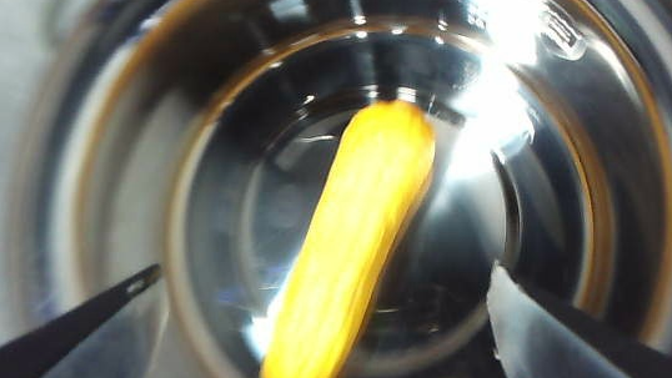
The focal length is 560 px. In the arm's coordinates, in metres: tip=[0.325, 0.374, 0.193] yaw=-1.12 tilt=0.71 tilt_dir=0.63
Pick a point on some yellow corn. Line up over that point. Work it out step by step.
Yellow corn: at (350, 247)
Where the gripper would land: (358, 309)
Gap right in the image ≈ -0.003 m
Gap up in the image ≈ 0.022 m
Image right, in the arm's axes = (cos(yaw), sin(yaw)) = (cos(-1.12), sin(-1.12)) = (0.436, -0.900)
Image up, in the arm's axes = (-sin(yaw), cos(yaw)) = (0.900, 0.436)
Move = gap right × image right + gap up × image up = -0.003 × (0.436, -0.900) + 0.022 × (0.900, 0.436) = (0.018, 0.012) m
Target = tip + move = (0.325, 0.374) + (0.018, 0.012) = (0.343, 0.386) m
Distance to move = √(0.018² + 0.012²) = 0.022 m
Lined up to begin with (within 0.02 m)? 0.022 ≥ 0.02, so no
